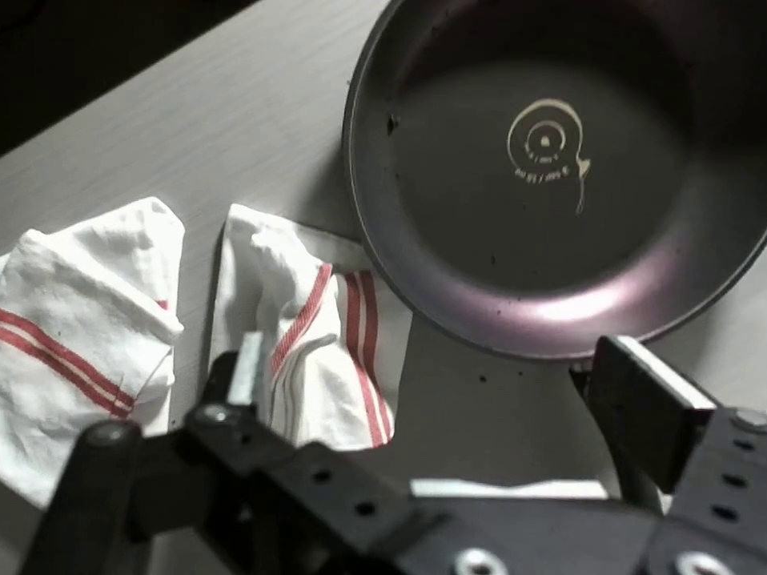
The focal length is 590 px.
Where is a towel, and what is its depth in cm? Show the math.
Location: (302, 291)
Edges: (213, 316), (406, 346)
Size in pixels = sqrt((406 - 213)**2 + (346 - 316)**2) = 195 px
True size ~ 15.5 cm
Depth = focal length * true size / size in pixels = 590 * 15.5 / 195 = 46.9 cm
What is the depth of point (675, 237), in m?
0.436
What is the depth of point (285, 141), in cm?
45.3
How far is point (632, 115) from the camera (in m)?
0.437
